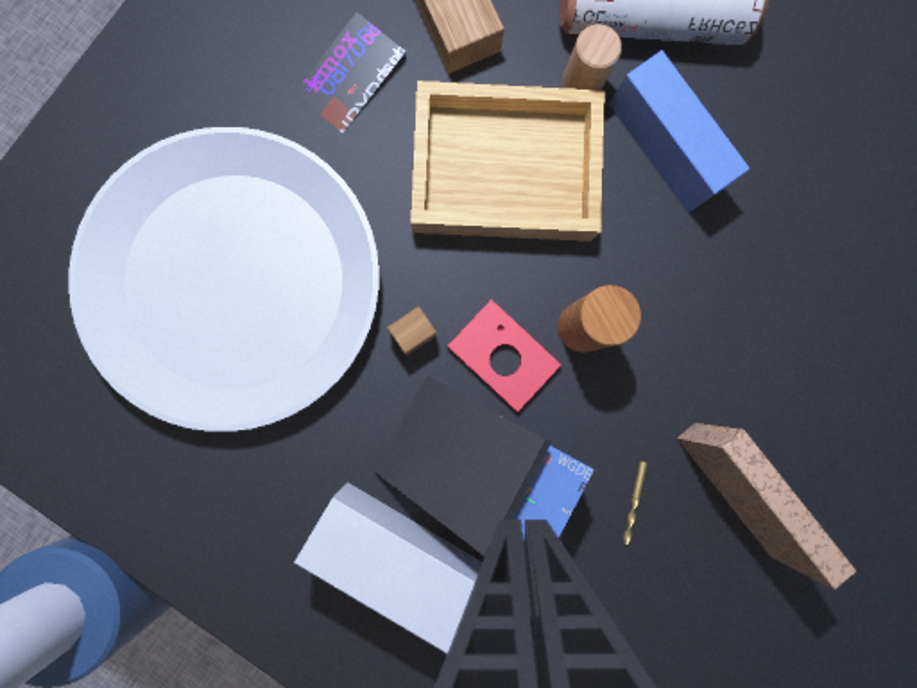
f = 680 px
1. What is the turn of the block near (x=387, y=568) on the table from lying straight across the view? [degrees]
Approx. 30 degrees
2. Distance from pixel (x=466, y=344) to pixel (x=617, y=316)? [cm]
Approx. 11 cm
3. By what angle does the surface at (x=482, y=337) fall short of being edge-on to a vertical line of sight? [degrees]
Approx. 90 degrees
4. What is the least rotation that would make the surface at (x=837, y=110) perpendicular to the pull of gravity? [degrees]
Approx. 0 degrees
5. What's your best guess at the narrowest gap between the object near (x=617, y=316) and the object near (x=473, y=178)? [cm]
Approx. 4 cm
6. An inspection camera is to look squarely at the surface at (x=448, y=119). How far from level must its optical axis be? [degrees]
Approx. 90 degrees
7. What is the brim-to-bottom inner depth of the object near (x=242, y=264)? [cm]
Approx. 2 cm
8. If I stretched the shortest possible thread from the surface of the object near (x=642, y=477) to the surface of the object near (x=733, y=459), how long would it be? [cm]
Approx. 3 cm
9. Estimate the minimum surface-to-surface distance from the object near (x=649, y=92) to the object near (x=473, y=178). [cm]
Approx. 1 cm
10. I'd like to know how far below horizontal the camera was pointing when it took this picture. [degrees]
Approx. 86 degrees
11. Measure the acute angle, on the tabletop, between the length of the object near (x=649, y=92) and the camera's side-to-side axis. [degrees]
Approx. 54 degrees
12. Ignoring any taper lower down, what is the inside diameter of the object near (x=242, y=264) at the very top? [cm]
Approx. 20 cm
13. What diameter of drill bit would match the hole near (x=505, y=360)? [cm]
Approx. 2 cm
